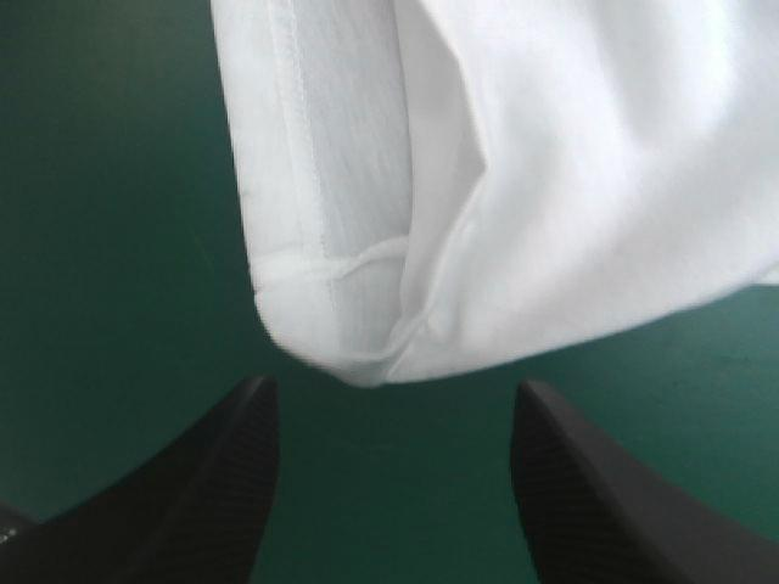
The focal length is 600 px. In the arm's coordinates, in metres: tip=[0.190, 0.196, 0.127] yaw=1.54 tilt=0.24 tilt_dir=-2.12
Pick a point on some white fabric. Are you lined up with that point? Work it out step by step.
White fabric: at (482, 183)
Spot straight below the gripper: (426, 343)
Offset right in the picture ≈ 0.013 m
Offset up in the picture ≈ 0.046 m
Picture right, in the arm's axes = (cos(yaw), sin(yaw)) = (cos(1.54), sin(1.54)) = (0.031, 1.000)
Picture up, in the arm's axes = (-sin(yaw), cos(yaw)) = (-1.000, 0.031)
Move = offset right * picture right + offset up * picture up = 0.013 * (0.031, 1.000) + 0.046 * (-1.000, 0.031) = (-0.046, 0.014) m
New position = tip + move = (0.190, 0.196) + (-0.046, 0.014) = (0.144, 0.210) m
Distance to move = sqrt((-0.046)^2 + 0.014^2) = 0.048 m
Lined up (within 0.02 m)? 0.048 >= 0.02, so no
